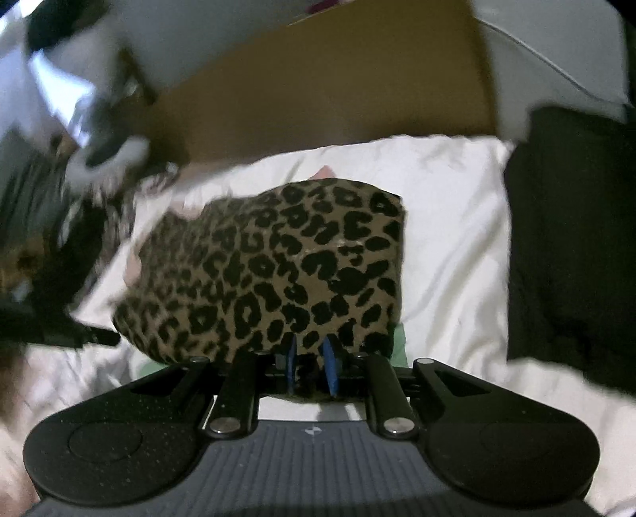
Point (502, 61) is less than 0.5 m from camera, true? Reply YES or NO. YES
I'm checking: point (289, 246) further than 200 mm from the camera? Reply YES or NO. YES
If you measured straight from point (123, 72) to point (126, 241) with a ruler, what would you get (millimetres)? approx 529 mm
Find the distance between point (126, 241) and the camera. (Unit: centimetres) 48.1 cm, roughly.
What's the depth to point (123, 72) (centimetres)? 55.9 cm.
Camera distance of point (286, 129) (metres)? It's roughly 0.473 m from the lens.
